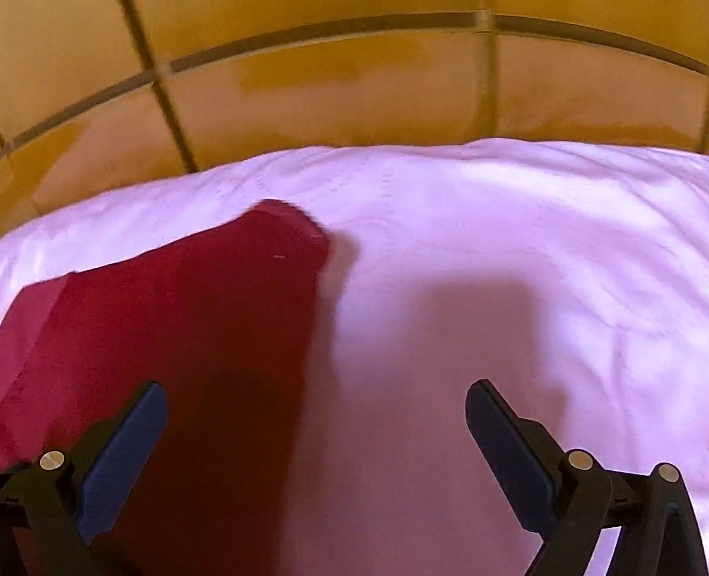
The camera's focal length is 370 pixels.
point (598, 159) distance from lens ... 33 centimeters
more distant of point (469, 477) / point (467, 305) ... point (467, 305)
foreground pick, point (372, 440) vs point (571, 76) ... point (372, 440)
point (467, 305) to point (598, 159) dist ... 27 centimeters
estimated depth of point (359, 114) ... 40 centimeters
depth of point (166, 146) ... 43 centimeters
